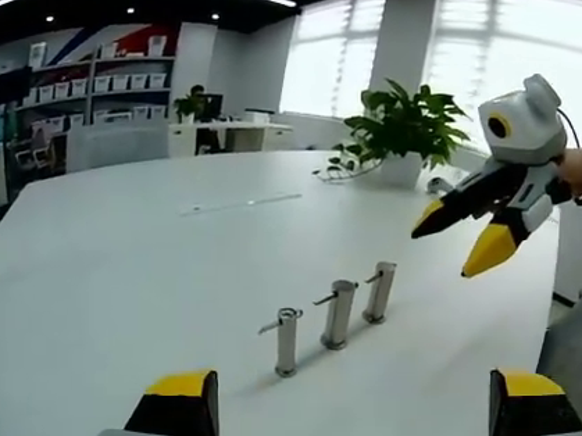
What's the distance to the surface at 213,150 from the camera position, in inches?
The camera is 154.7 inches from the surface at 213,150.
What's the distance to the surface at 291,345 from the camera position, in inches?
The camera is 8.1 inches from the surface at 291,345.
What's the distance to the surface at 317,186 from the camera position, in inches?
The camera is 31.7 inches from the surface at 317,186.
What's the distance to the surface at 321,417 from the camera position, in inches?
The camera is 7.0 inches from the surface at 321,417.
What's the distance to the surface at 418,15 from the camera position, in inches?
The camera is 89.2 inches from the surface at 418,15.
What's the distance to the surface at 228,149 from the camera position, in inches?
The camera is 156.6 inches from the surface at 228,149.
